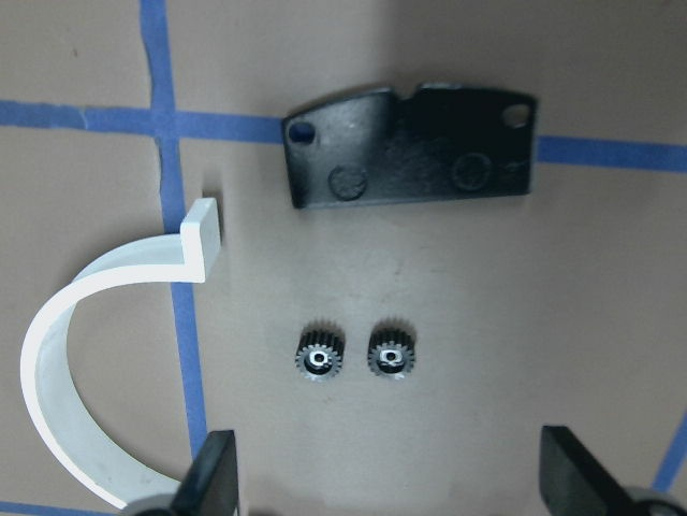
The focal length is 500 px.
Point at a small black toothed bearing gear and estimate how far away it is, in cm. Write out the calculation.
Location: (320, 348)
Edge pixels: (319, 329), (319, 381)
Apparent size = 381 - 329 = 52 px
Physical size: about 2.3 cm
Depth = focal length * physical size / apparent size = 500 * 2.3 / 52 = 22.1 cm
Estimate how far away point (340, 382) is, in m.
0.239
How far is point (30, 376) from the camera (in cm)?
22.0
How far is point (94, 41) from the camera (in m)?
0.177
